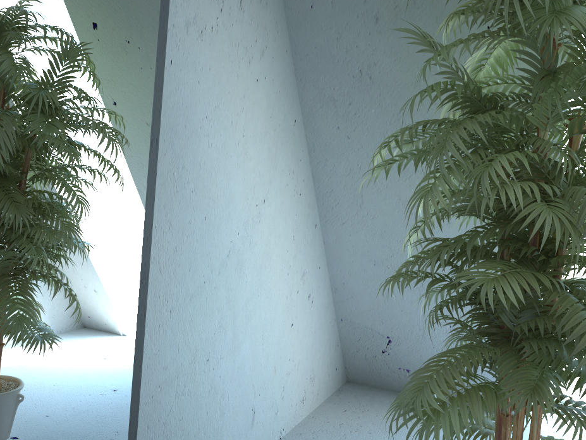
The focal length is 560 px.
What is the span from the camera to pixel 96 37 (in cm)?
140

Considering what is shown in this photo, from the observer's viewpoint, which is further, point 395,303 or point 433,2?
point 395,303

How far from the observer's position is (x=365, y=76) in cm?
239

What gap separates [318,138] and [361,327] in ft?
4.22

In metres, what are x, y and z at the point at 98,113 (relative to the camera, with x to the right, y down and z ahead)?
(-0.50, -0.27, 1.43)

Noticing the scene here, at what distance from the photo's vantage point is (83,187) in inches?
55.3

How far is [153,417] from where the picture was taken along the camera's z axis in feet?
5.70

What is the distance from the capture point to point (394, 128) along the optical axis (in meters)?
2.49

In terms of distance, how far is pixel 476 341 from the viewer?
1.62 m

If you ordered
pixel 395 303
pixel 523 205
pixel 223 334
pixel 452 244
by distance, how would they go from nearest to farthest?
pixel 523 205
pixel 452 244
pixel 223 334
pixel 395 303

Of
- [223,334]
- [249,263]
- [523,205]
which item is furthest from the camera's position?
[249,263]

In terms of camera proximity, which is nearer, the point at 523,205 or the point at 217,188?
the point at 523,205

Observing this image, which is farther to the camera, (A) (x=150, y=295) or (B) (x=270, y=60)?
(B) (x=270, y=60)

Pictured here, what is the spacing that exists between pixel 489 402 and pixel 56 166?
1163 mm

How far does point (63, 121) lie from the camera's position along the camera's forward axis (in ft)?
4.35

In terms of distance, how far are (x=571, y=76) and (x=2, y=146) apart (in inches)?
54.0

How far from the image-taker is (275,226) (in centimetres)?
247

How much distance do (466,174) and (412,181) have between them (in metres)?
0.77

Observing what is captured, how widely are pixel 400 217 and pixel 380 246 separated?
0.77ft

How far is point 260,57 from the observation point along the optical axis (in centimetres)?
219

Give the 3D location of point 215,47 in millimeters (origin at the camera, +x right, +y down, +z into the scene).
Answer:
(-259, -578, 1886)

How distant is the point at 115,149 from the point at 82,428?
742 mm

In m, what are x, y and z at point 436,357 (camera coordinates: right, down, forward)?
(0.36, 0.35, 1.41)
